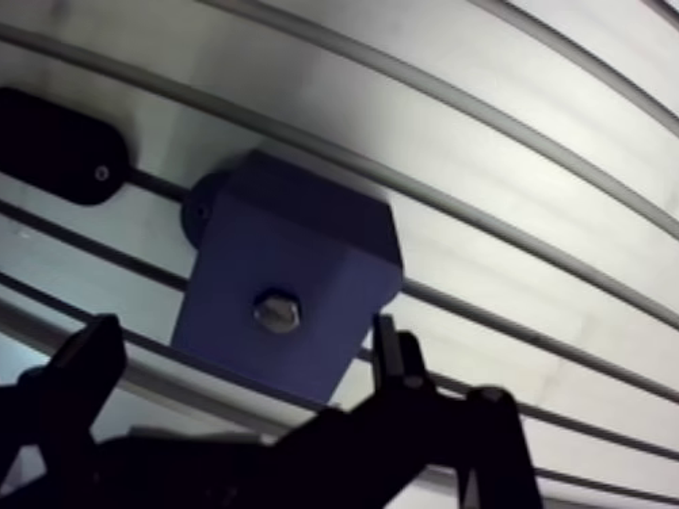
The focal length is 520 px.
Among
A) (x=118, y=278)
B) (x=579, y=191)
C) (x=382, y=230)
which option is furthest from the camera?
(x=118, y=278)

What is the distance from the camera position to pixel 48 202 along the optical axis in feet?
0.85

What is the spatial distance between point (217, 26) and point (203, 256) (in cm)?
11.1

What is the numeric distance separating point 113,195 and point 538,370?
0.27 meters

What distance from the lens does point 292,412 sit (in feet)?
1.05

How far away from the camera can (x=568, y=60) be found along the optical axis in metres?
0.22

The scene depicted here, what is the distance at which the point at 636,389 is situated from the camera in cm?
30.9

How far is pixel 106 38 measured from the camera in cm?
22.2

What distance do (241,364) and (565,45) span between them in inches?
8.50

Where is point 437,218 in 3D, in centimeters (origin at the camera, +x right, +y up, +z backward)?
(4.9, 1.8, -26.1)

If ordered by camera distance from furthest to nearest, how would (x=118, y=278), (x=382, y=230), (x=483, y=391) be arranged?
(x=118, y=278)
(x=382, y=230)
(x=483, y=391)

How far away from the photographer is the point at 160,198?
0.847 ft

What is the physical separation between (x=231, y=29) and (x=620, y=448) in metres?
0.38

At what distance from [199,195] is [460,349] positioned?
169mm

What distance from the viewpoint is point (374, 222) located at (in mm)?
224

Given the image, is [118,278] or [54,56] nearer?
[54,56]

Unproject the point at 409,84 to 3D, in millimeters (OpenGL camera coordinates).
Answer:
(33, 81, -237)

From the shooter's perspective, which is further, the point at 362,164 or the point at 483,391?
the point at 362,164

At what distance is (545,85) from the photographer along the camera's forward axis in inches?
9.04

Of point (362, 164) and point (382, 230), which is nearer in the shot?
point (382, 230)

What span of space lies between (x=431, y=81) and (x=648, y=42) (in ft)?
0.39

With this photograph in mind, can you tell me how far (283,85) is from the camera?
23.4 centimetres

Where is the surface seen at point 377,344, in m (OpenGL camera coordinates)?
(0.011, -0.026, -0.149)
